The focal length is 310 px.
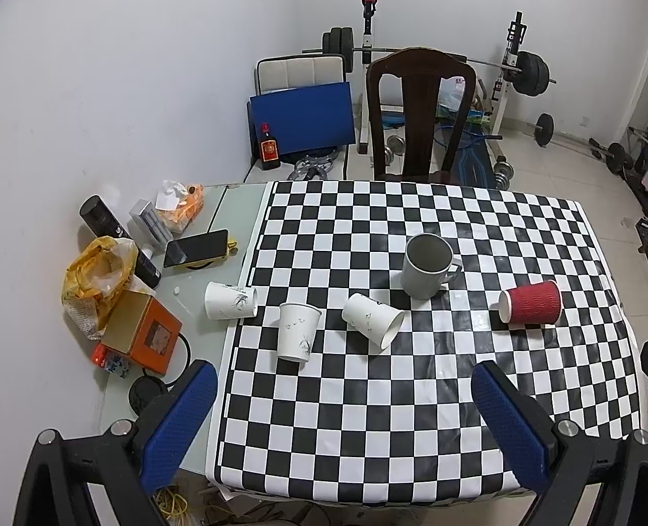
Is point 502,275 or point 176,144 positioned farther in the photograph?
point 176,144

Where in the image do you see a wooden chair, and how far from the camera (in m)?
(416, 117), 1.062 m

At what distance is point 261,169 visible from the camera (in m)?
1.34

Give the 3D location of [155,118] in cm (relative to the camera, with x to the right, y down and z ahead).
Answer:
(-43.1, -36.6, 63.8)

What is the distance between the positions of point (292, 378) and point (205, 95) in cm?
88.9

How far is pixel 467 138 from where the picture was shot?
1.77 m

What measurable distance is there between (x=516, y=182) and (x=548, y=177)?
0.37m

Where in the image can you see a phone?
(195, 248)

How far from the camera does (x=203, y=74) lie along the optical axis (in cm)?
80.4

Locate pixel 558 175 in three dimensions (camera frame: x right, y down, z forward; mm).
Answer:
(1819, -710, 1839)

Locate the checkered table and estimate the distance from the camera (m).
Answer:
(391, 409), 0.461 m

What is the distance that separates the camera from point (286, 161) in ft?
4.43

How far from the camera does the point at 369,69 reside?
0.95 m

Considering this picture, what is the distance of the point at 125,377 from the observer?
1.722 feet

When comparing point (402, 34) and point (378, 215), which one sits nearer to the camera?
point (378, 215)

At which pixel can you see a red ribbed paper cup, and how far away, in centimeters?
[532, 308], 46.3 centimeters

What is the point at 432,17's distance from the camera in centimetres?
157.1

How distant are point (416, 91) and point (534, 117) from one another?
1.93 meters

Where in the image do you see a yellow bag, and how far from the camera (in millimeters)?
(94, 278), 433 millimeters

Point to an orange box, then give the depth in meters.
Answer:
(142,332), 0.462 meters

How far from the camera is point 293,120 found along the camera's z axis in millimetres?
1260

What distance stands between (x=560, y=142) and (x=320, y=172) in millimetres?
2453

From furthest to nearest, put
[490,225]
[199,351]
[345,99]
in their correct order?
[345,99], [490,225], [199,351]
